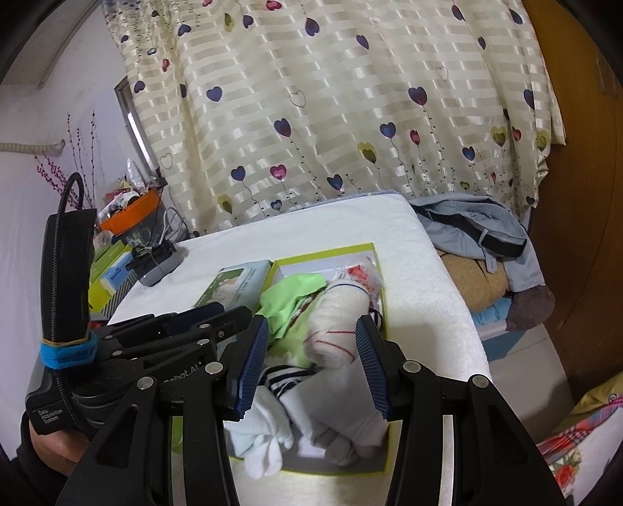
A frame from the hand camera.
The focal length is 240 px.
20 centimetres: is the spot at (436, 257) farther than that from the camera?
Yes.
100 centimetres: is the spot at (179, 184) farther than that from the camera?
No.
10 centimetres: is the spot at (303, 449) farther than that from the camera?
Yes.
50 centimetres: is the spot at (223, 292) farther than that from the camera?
No.
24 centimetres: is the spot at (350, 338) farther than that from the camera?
No.
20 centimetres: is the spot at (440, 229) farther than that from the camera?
Yes.
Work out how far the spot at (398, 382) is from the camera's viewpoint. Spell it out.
Seven centimetres.
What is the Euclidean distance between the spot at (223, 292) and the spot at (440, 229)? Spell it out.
Fifty-four centimetres.
